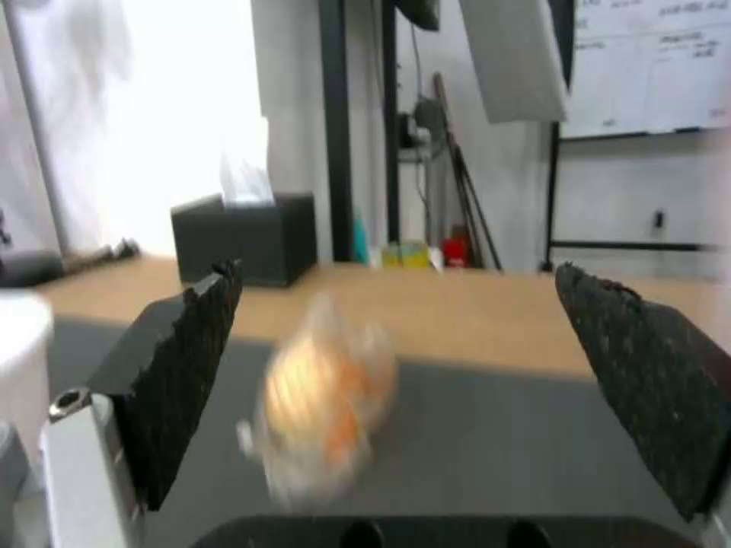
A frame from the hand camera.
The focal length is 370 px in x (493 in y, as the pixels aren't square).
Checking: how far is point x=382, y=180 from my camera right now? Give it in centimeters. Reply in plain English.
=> Point x=382, y=180 sits 137.6 cm from the camera.
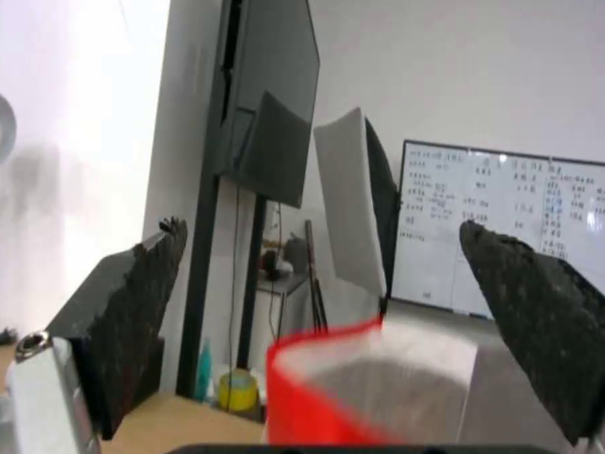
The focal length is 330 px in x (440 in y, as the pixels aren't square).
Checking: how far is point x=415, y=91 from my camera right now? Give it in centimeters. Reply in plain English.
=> Point x=415, y=91 sits 275.0 cm from the camera.
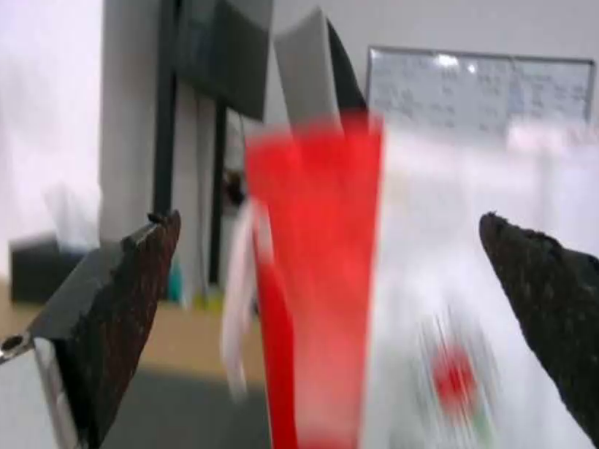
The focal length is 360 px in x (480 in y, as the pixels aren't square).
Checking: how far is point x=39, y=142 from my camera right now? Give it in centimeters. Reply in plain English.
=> Point x=39, y=142 sits 82.7 cm from the camera.
